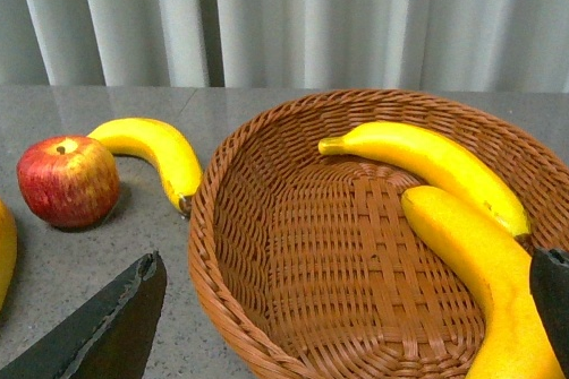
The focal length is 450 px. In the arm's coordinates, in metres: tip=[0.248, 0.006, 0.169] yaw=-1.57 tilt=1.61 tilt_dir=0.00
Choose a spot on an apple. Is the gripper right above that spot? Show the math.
Apple: pixel (68, 180)
Where the gripper would land: below the image
Gap right in the image ≈ -0.181 m
Gap up in the image ≈ 0.209 m
Image right, in the arm's axes = (cos(yaw), sin(yaw)) = (cos(-1.57), sin(-1.57)) = (0.001, -1.000)
Image up, in the arm's axes = (-sin(yaw), cos(yaw)) = (1.000, 0.001)
Move = gap right × image right + gap up × image up = -0.181 × (0.001, -1.000) + 0.209 × (1.000, 0.001) = (0.209, 0.181) m
New position = tip + move = (0.248, 0.006) + (0.209, 0.181) = (0.457, 0.187) m
Distance to move = √(0.209² + 0.181²) = 0.276 m
Lined up (within 0.02 m)? 0.276 ≥ 0.02, so no
